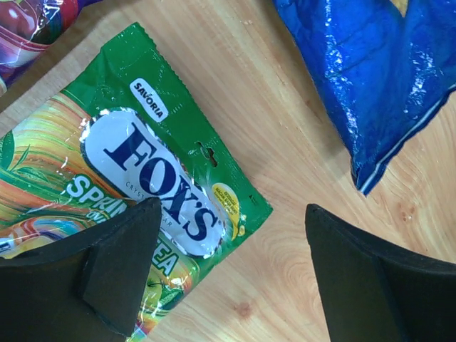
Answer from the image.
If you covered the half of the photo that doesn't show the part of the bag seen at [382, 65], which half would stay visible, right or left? right
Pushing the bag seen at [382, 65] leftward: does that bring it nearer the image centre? yes
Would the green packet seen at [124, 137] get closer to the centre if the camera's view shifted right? no
